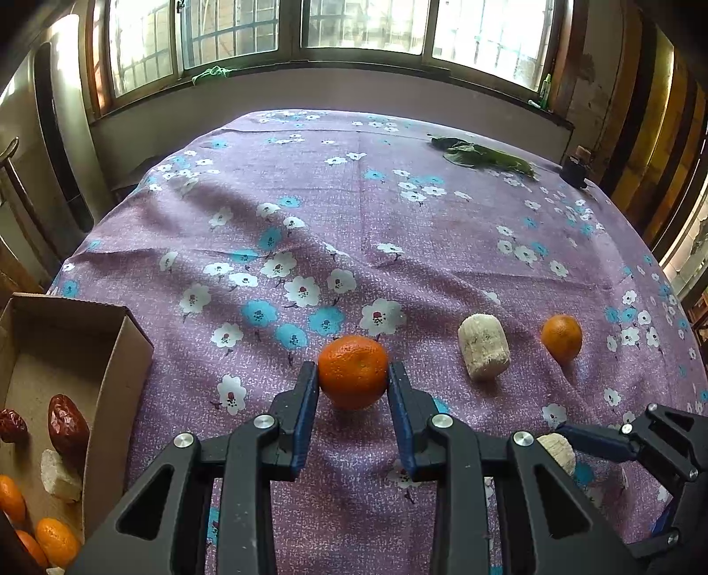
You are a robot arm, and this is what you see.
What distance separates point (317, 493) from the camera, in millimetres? 102 mm
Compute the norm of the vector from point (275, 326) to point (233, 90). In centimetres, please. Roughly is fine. 132 cm
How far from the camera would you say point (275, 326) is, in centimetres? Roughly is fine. 15 cm
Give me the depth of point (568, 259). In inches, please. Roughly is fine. 9 in
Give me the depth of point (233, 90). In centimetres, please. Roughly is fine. 89 cm
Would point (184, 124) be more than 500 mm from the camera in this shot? Yep
